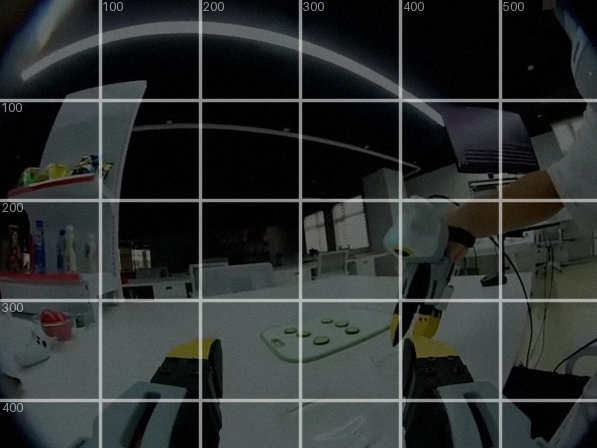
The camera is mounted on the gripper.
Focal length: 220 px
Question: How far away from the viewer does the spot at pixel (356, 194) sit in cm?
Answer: ~554 cm

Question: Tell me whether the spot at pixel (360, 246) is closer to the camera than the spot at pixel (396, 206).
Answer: no

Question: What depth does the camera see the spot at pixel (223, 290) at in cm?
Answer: ~114 cm

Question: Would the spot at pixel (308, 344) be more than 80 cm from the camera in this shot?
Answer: no

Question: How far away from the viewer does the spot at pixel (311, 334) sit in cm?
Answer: ~41 cm

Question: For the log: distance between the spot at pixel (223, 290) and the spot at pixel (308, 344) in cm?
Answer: ~91 cm

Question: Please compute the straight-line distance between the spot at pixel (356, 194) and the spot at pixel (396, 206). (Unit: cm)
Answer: ~132 cm

